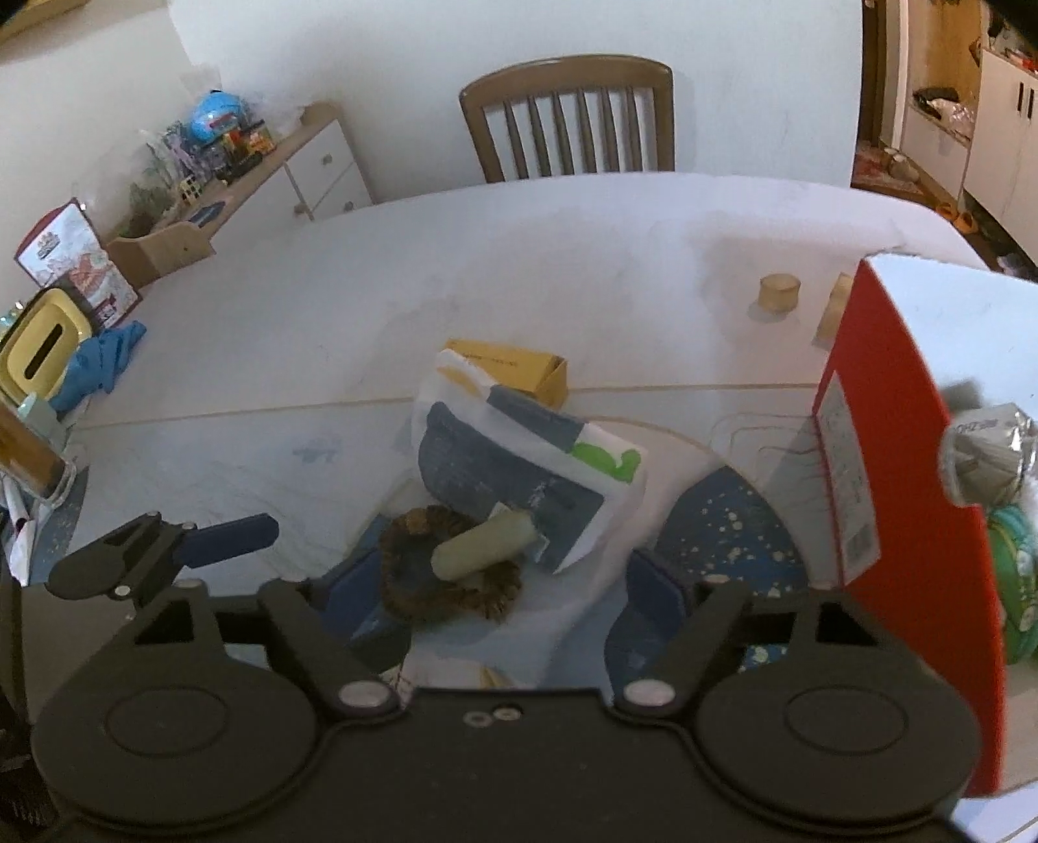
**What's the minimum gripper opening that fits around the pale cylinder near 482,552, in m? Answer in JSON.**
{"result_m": 0.019}

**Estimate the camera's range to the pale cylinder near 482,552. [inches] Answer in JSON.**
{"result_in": 8.2}

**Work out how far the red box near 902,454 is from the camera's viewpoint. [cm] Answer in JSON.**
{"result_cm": 13.6}

